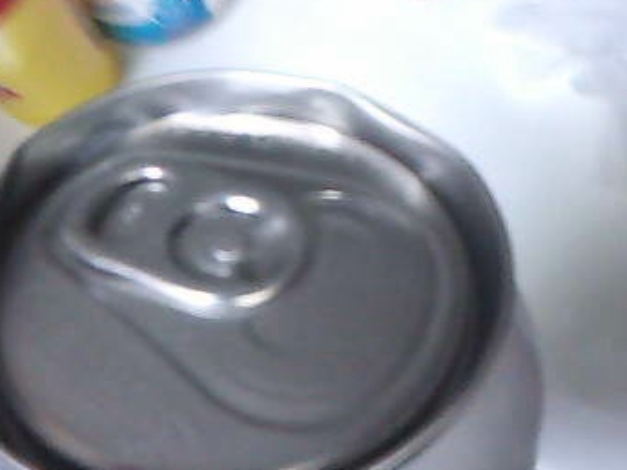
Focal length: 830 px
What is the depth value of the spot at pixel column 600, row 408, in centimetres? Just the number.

31.9

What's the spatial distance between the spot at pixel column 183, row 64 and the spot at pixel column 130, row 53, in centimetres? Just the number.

2.8

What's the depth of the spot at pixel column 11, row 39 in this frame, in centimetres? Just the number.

35.5

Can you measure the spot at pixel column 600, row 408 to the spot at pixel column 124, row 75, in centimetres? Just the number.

27.5

